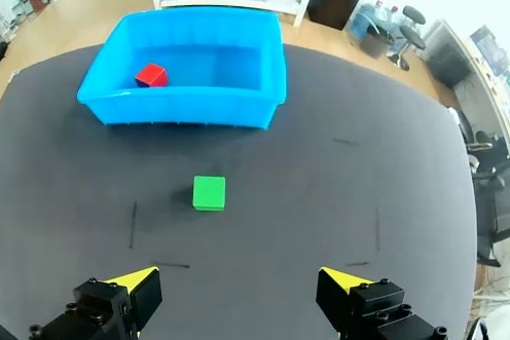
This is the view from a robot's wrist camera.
Input: What's the distance between the red cube seen at (153,75) and the green cube seen at (209,197)?
a. 0.281 metres b. 0.456 metres c. 0.107 metres d. 0.174 metres
Output: d
Input: Edge to edge, how wide is the green cube seen at (209,197)?
a. 0.018 metres b. 0.030 metres
Output: b
Input: Estimate depth: the blue plastic box seen at (220,53).
a. 2.482 metres b. 0.276 metres c. 0.574 metres d. 1.194 metres
Output: b
Input: What distance is the green cube seen at (209,197) from the camera at?
a. 0.205 metres b. 0.041 metres c. 0.119 metres d. 0.070 metres
Output: a
